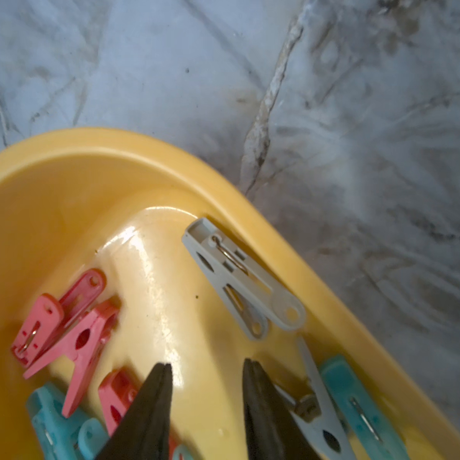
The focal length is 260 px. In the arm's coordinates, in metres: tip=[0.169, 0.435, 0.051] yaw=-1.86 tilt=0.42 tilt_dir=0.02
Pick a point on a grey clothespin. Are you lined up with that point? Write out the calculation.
Grey clothespin: at (240, 281)
Going straight down, the gripper lands at: (217, 337)
Error right in the picture ≈ 0.011 m
Error up in the picture ≈ 0.030 m
Picture right, in the arm's axes = (cos(yaw), sin(yaw)) = (cos(-1.86), sin(-1.86)) = (-0.285, -0.958)
Picture up, in the arm's axes = (-sin(yaw), cos(yaw)) = (0.958, -0.285)
Move = error right · picture right + error up · picture up = 0.011 · (-0.285, -0.958) + 0.030 · (0.958, -0.285) = (0.026, -0.019) m
Target = tip + move = (0.169, 0.435) + (0.026, -0.019) = (0.195, 0.416) m
Length of the move = √(0.026² + (-0.019)²) = 0.032 m
Lined up (within 0.02 m)? 0.032 ≥ 0.02, so no
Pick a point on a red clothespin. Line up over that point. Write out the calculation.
Red clothespin: at (51, 315)
Going straight down, the gripper lands at: (217, 337)
Error right in the picture ≈ -0.071 m
Error up in the picture ≈ 0.013 m
Picture right, in the arm's axes = (cos(yaw), sin(yaw)) = (cos(-1.86), sin(-1.86)) = (-0.285, -0.958)
Picture up, in the arm's axes = (-sin(yaw), cos(yaw)) = (0.958, -0.285)
Move = error right · picture right + error up · picture up = -0.071 · (-0.285, -0.958) + 0.013 · (0.958, -0.285) = (0.033, 0.064) m
Target = tip + move = (0.169, 0.435) + (0.033, 0.064) = (0.202, 0.499) m
Length of the move = √(0.033² + 0.064²) = 0.072 m
Lined up already (within 0.02 m)? 0.072 ≥ 0.02, so no
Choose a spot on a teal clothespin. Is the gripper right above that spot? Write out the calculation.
Teal clothespin: at (378, 436)
Going straight down, the gripper lands at: (217, 337)
Error right in the picture ≈ 0.066 m
Error up in the picture ≈ -0.026 m
Picture right, in the arm's axes = (cos(yaw), sin(yaw)) = (cos(-1.86), sin(-1.86)) = (-0.285, -0.958)
Picture up, in the arm's axes = (-sin(yaw), cos(yaw)) = (0.958, -0.285)
Move = error right · picture right + error up · picture up = 0.066 · (-0.285, -0.958) + (-0.026) · (0.958, -0.285) = (-0.044, -0.056) m
Target = tip + move = (0.169, 0.435) + (-0.044, -0.056) = (0.125, 0.379) m
Length of the move = √((-0.044)² + (-0.056)²) = 0.071 m
Lined up (within 0.02 m)? 0.071 ≥ 0.02, so no
